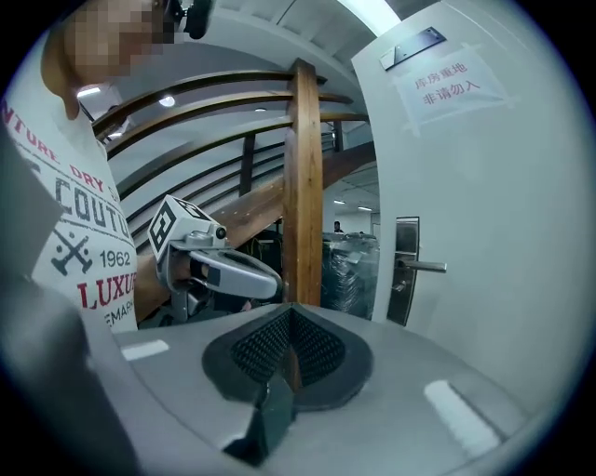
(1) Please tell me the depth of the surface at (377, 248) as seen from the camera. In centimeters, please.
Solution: approx. 127.9 cm
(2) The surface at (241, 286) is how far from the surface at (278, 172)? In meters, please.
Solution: approx. 2.362 m
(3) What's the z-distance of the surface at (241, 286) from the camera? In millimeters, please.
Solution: approx. 130 mm
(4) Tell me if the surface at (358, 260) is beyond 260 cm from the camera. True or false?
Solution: false
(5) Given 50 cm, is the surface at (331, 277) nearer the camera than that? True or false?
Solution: false
